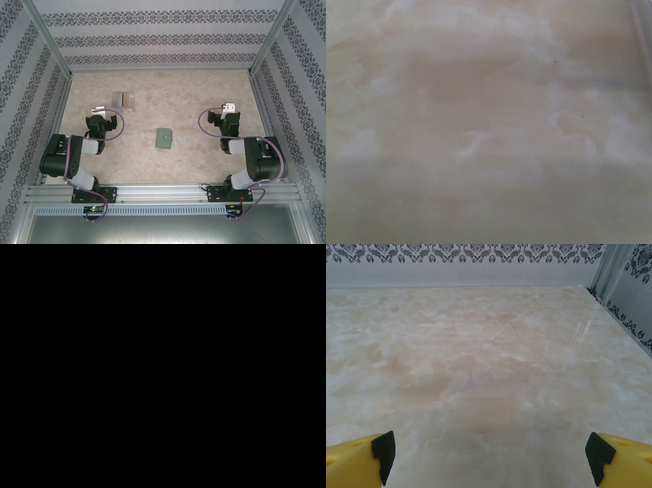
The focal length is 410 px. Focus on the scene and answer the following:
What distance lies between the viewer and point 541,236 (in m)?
0.154

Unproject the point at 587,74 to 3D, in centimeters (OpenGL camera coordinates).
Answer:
(4.6, 2.2, -19.4)

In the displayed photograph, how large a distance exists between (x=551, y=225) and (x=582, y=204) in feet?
0.048

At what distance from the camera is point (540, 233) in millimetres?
155

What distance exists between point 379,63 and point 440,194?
8.1 cm

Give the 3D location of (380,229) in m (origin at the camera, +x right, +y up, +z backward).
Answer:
(-0.041, -0.041, -0.160)

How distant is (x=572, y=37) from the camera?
8.21 inches

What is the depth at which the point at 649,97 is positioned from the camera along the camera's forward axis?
0.184m

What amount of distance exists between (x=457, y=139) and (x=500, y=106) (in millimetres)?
25

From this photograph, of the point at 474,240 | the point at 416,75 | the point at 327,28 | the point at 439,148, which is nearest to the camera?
the point at 474,240

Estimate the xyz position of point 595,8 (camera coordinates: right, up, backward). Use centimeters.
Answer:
(5.7, 6.1, -21.9)

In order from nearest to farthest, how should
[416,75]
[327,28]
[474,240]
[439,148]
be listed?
[474,240] < [439,148] < [416,75] < [327,28]

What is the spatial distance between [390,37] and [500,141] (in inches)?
3.52

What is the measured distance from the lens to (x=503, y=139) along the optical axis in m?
0.178

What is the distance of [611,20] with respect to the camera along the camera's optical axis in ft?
0.699

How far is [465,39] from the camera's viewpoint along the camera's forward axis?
21.4cm

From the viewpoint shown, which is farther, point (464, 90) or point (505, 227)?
point (464, 90)

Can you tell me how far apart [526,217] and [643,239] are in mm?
42

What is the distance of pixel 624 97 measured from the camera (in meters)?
0.185

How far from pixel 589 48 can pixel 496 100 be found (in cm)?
5.5

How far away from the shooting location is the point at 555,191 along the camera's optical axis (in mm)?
164

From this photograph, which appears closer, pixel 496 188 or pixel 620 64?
pixel 496 188

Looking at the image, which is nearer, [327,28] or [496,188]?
[496,188]
